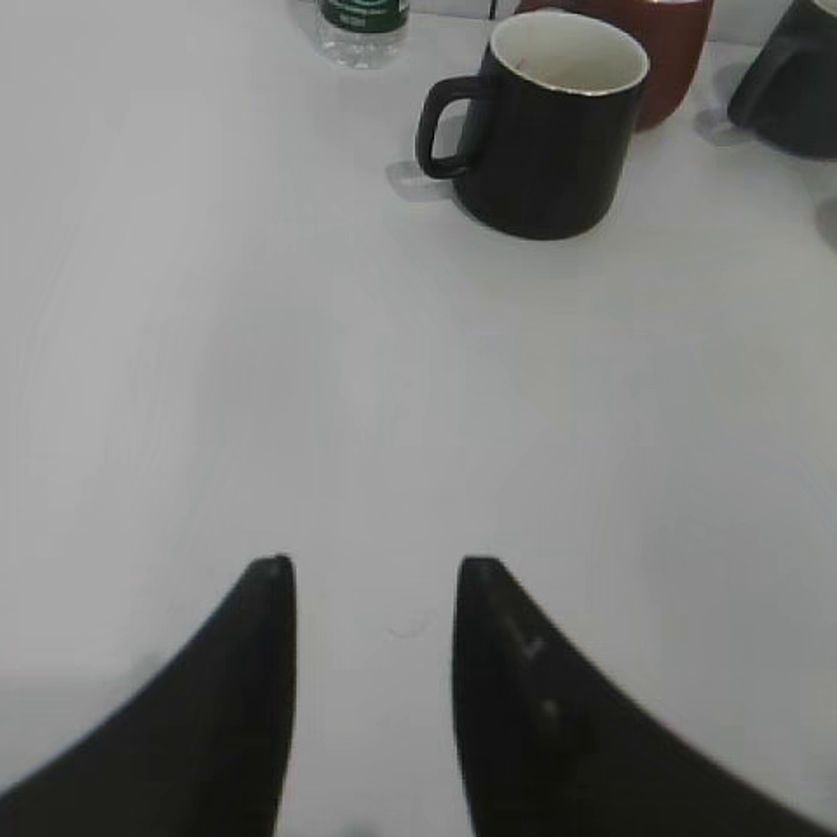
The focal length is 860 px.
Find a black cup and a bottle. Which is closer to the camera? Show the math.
Black cup: at (569, 173), depth ≈ 42.1 cm
Bottle: at (360, 30), depth ≈ 55.4 cm
Compare the depths: 42.1 < 55.4
Closer: black cup
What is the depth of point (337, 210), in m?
0.47
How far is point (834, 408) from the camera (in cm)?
40.1
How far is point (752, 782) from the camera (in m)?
0.28
